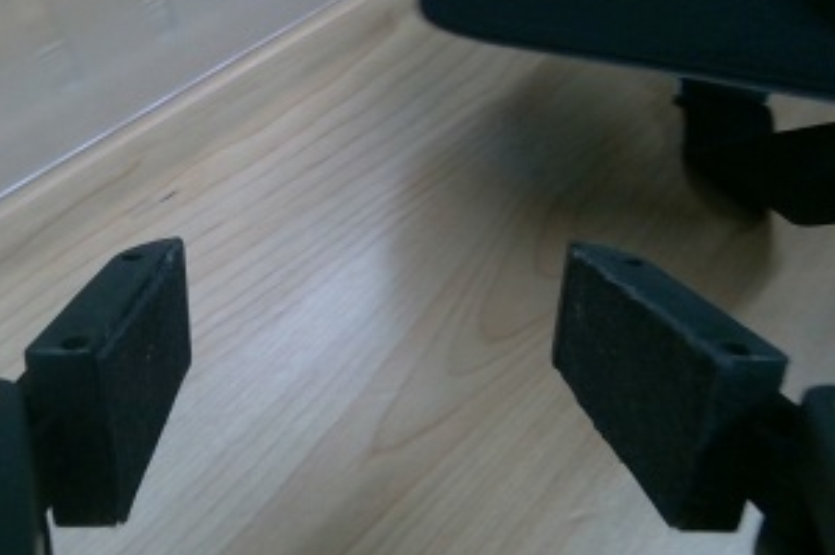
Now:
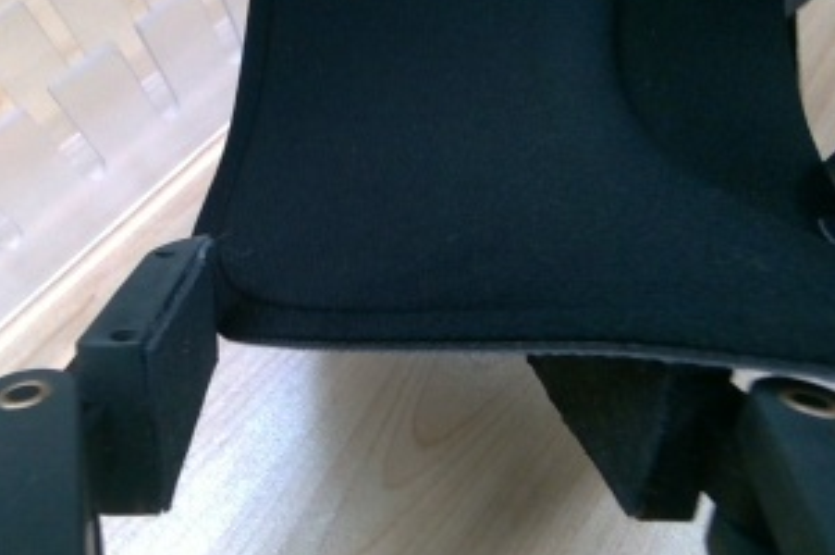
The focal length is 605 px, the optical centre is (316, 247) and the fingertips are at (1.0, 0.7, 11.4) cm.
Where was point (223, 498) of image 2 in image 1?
[278, 365]
